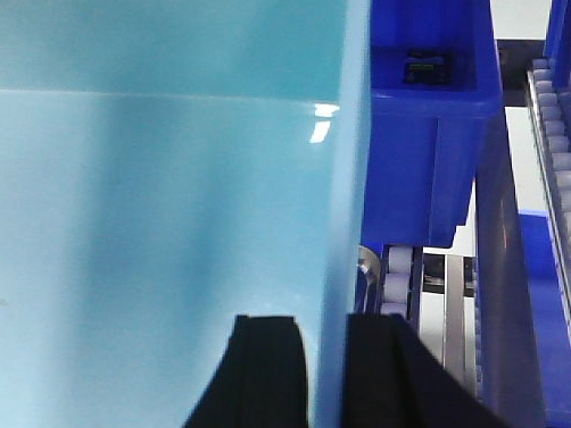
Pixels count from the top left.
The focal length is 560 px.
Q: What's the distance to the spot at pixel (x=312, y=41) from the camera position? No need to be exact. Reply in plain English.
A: In camera coordinates, the spot at pixel (x=312, y=41) has a depth of 24 centimeters.
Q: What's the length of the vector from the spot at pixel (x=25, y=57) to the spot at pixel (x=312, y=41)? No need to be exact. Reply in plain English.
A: The spot at pixel (x=25, y=57) and the spot at pixel (x=312, y=41) are 12 centimeters apart.
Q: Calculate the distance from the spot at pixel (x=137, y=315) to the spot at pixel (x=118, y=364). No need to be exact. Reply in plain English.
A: A straight line from the spot at pixel (x=137, y=315) to the spot at pixel (x=118, y=364) would be 2 centimeters long.
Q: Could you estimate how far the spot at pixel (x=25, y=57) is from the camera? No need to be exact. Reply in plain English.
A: Judging by eye, the spot at pixel (x=25, y=57) is 25 centimeters from the camera.
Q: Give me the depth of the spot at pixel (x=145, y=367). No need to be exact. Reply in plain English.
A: The depth of the spot at pixel (x=145, y=367) is 22 centimeters.
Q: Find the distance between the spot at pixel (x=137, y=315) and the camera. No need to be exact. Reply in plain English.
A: The camera's distance to the spot at pixel (x=137, y=315) comes out to 23 centimeters.
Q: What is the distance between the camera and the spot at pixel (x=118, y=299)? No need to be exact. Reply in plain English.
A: The depth of the spot at pixel (x=118, y=299) is 23 centimeters.
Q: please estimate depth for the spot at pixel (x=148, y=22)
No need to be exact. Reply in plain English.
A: The distance between the lens and the spot at pixel (x=148, y=22) is 24 centimeters.
